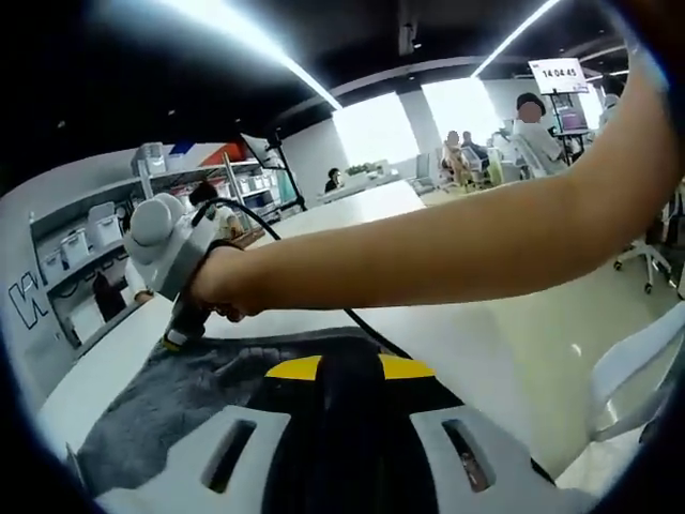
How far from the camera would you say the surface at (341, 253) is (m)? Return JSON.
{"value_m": 0.125}

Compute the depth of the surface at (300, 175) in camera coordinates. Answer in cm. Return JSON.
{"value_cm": 512.8}

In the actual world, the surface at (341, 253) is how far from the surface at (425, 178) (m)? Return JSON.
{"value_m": 3.453}

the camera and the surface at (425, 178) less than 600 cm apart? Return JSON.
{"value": true}

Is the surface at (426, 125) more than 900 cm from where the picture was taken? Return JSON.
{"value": false}

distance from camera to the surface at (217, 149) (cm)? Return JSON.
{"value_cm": 351.4}

